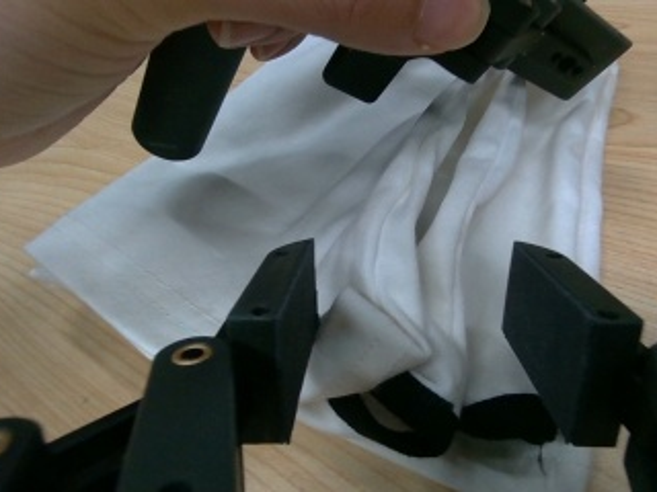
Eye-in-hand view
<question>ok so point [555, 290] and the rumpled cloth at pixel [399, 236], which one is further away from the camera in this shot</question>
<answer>rumpled cloth at pixel [399, 236]</answer>
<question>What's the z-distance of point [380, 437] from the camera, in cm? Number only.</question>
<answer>11</answer>
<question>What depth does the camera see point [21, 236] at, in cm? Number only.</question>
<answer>24</answer>
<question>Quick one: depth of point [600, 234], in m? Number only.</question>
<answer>0.13</answer>
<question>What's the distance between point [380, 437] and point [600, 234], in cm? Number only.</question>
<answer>9</answer>
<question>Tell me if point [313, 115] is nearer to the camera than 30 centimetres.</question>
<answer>Yep.</answer>
